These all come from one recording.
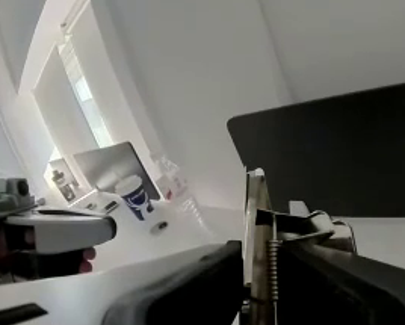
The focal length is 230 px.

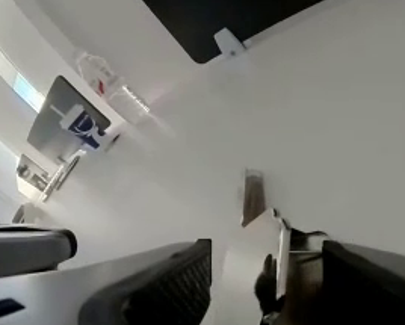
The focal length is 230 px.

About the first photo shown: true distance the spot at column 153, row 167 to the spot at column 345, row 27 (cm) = 54.9
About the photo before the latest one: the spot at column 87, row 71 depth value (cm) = 136.7
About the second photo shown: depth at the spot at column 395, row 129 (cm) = 12.9
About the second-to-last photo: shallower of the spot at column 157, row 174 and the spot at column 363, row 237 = spot at column 363, row 237
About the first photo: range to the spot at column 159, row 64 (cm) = 63.4
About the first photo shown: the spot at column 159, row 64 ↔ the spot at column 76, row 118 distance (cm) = 150.9
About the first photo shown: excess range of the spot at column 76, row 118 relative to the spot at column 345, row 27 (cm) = 152.7
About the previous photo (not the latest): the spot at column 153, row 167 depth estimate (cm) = 61.8
